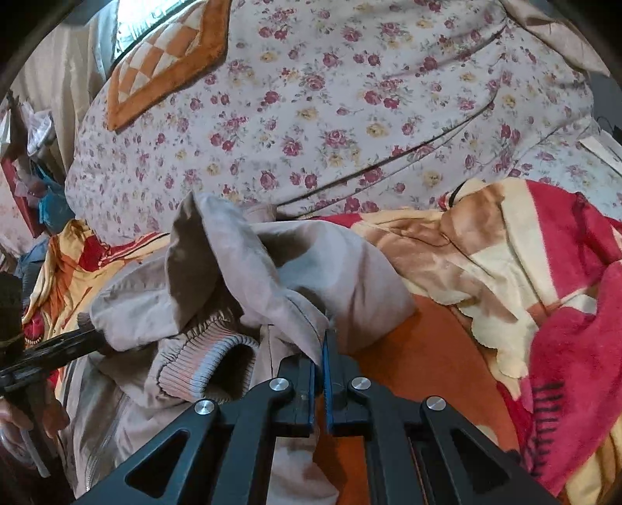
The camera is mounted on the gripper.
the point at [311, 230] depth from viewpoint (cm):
16.2
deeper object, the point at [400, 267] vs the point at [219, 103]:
point at [219, 103]
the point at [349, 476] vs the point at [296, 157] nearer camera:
point at [349, 476]
